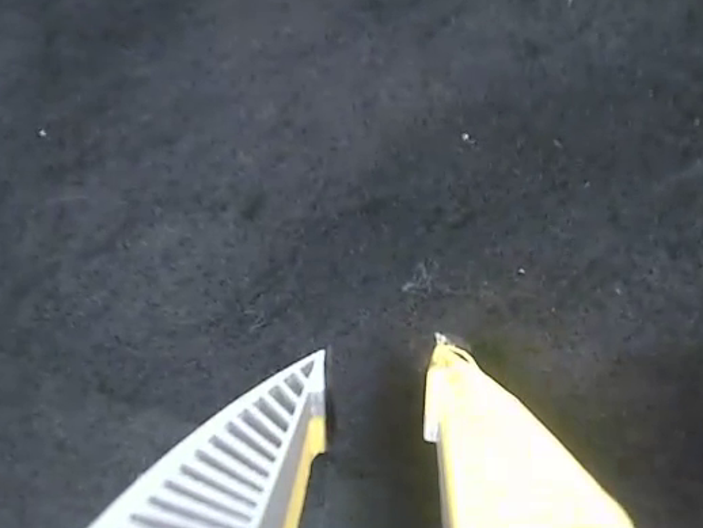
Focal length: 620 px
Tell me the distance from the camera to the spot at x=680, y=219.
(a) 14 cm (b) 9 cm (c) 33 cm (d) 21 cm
a
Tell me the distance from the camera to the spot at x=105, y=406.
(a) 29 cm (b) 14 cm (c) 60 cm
b
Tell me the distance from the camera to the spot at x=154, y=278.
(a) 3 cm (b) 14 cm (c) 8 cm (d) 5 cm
b
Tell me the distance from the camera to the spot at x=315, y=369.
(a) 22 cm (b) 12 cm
b
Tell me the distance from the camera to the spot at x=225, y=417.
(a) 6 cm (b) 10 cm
b
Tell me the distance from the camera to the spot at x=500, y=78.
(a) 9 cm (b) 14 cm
b
